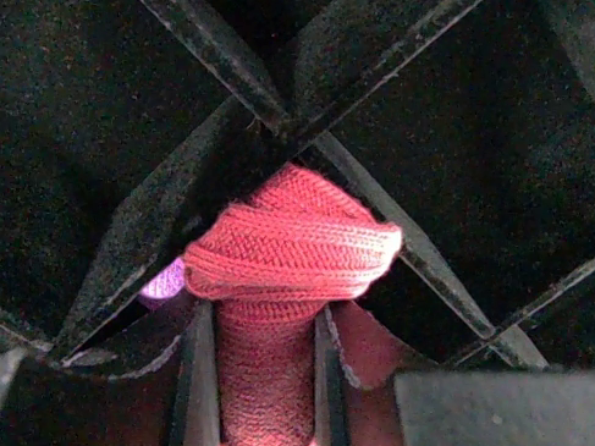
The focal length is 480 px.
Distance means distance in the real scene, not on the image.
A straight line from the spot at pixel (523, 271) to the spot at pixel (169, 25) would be 12 centimetres long.
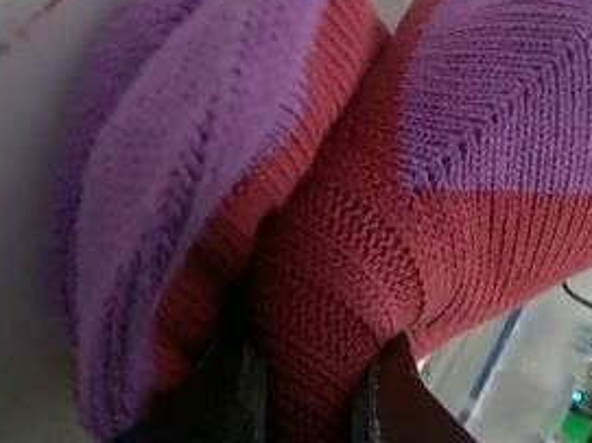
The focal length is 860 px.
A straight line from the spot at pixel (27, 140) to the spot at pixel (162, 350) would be 3 centimetres long.
